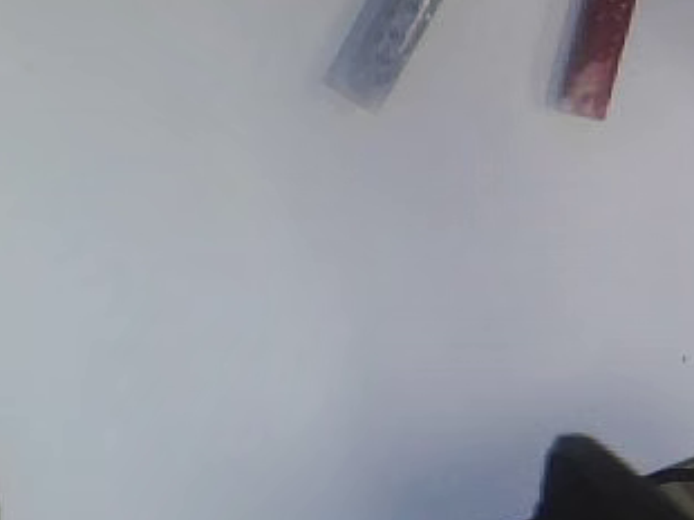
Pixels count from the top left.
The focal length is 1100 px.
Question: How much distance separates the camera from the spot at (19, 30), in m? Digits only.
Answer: 0.291

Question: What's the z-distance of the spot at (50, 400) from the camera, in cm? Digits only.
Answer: 30.7

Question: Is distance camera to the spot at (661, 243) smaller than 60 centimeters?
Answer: yep

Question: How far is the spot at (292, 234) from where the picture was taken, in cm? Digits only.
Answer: 32.5

